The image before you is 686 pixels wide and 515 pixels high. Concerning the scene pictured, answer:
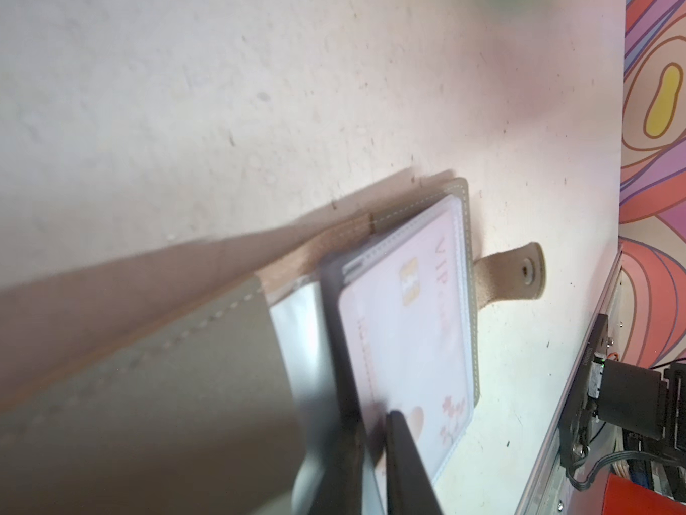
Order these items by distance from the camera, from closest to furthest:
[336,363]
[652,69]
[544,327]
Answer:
[336,363]
[544,327]
[652,69]

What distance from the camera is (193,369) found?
2.70 inches

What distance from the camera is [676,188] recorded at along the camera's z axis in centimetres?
46.5

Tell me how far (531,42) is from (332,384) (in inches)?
7.95

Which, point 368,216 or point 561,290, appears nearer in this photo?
point 368,216

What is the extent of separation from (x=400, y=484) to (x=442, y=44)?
5.00 inches

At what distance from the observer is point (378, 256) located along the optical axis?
0.09 m

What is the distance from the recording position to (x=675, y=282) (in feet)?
1.66

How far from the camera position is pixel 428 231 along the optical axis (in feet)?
0.33

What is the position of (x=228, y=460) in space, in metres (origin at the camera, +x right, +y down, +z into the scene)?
(-0.024, 0.040, 0.076)

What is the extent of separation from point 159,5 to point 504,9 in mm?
160

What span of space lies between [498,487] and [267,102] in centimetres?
23.8

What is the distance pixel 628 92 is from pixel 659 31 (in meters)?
0.08

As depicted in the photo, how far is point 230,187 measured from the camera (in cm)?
7.0

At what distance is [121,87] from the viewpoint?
5.7cm

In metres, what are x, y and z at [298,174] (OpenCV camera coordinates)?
(-0.010, -0.019, 0.081)

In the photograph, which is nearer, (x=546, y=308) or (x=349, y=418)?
(x=349, y=418)

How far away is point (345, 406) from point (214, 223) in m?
0.06

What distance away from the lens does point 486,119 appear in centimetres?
14.7

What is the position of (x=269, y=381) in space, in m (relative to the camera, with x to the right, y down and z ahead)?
(-0.016, 0.026, 0.080)

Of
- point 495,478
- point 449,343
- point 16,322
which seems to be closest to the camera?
point 16,322

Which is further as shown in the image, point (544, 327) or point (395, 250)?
point (544, 327)

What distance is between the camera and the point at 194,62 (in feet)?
0.21
